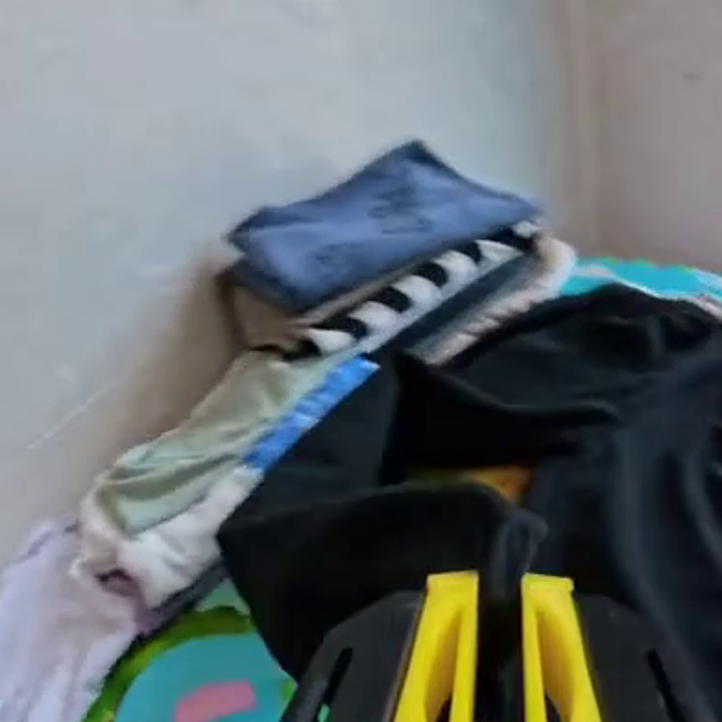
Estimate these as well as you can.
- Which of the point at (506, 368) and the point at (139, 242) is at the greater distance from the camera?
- the point at (139, 242)
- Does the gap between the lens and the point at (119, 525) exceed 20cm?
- yes
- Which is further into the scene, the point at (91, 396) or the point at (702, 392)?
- the point at (91, 396)
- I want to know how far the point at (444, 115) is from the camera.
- 107.8cm
